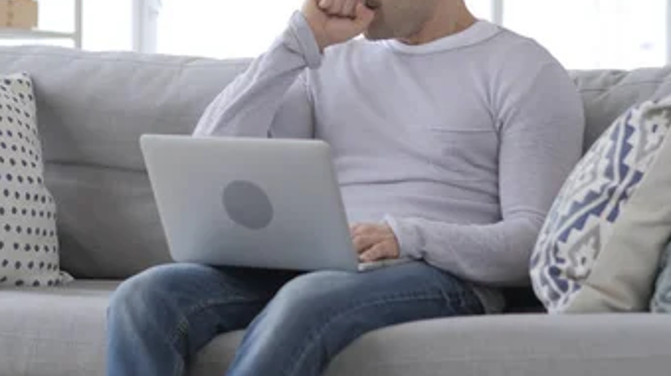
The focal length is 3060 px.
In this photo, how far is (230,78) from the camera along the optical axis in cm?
571

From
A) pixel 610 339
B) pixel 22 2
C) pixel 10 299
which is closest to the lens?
pixel 610 339

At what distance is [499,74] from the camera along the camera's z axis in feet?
16.4

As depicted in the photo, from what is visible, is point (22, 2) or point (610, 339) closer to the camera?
point (610, 339)

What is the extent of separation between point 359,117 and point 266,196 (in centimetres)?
82

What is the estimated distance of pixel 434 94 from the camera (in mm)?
5083

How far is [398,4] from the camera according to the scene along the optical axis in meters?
5.19

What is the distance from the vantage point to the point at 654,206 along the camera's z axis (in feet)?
14.3

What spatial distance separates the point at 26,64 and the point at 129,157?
0.34 metres

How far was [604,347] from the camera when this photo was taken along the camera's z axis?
4131 mm

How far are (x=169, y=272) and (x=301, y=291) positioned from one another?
33cm

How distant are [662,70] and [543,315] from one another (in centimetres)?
101

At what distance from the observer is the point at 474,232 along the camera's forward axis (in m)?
4.70

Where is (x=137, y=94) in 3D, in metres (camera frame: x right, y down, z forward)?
(-0.37, -0.18, 5.78)

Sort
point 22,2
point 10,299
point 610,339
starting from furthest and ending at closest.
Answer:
point 22,2 > point 10,299 > point 610,339

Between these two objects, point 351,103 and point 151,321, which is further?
point 351,103

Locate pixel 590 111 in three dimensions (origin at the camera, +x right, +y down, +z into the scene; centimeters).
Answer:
(43, -13, 519)

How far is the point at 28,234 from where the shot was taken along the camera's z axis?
214 inches

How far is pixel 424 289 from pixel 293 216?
1.01ft

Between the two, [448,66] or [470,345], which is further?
[448,66]

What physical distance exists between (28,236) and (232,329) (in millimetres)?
898

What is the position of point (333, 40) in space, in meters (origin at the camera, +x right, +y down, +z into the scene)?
(0.00, -0.25, 5.17)

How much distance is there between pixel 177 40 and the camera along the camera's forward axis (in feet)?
35.0
